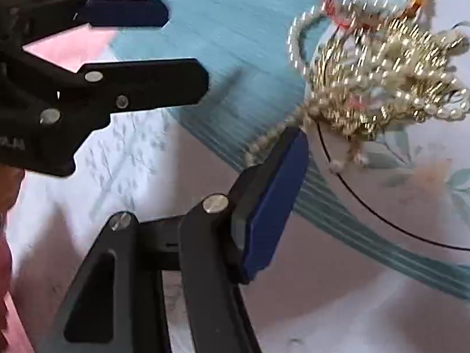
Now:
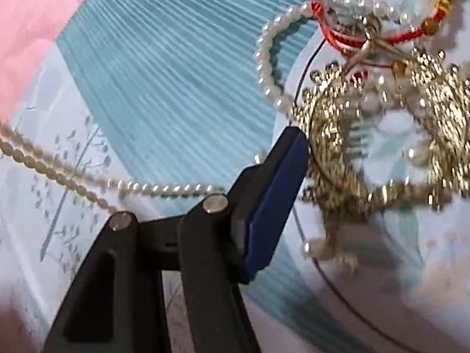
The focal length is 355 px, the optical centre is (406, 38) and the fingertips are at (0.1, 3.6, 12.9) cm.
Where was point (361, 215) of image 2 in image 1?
[368, 134]
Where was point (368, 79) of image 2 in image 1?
[367, 48]
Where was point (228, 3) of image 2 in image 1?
[264, 7]
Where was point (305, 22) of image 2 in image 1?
[324, 18]
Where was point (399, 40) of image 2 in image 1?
[389, 23]
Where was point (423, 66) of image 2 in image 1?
[406, 36]
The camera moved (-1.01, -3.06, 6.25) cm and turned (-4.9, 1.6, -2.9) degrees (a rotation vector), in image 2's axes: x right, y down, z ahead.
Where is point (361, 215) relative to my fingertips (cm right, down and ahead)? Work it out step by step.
Match in image 1: (368, 134)
Lens distortion: too large to triangulate
Depth by eye ~ 11.5 cm
Right of the camera ~ -1.6 cm
Down from the camera ~ 6.3 cm
From the fingertips = (right, down, depth) - fingertips = (-1.6, 6.3, 11.5) - (0.1, 3.6, 12.9) = (-1.7, 2.7, -1.4) cm
Would the fingertips close on that exact spot? no
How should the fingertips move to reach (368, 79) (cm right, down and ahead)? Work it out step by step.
Match in image 1: (367, 48)
Lens distortion: small
Without the rotation = (367, 48) rotated by (4.9, -1.6, 2.9) degrees = (357, 15)
Shift in y = 15 - 79 = -64 px
Pixels from centre = 15 - 38 = -23 px
Depth = (focal length * move down - pixels from centre * move ahead) / shift = (355 * (-3.06) - (-23) * 6.25) / (-64) = (-1086.3 - (-143.75)) / (-64) = -942.55 / (-64) = 14.7 cm
Right of the camera = (x - centre x) * depth / focal length = (368 - 406) * 14.7 / 355 = -1.6 cm
Down from the camera = (y - centre y) * depth / focal length = (79 - 38) * 14.7 / 355 = 1.7 cm
From the fingertips = (right, down, depth) - fingertips = (-1.6, 1.7, 14.7) - (0.1, 3.6, 12.9) = (-1.7, -1.9, 1.8) cm
Would the fingertips close on that exact spot? no
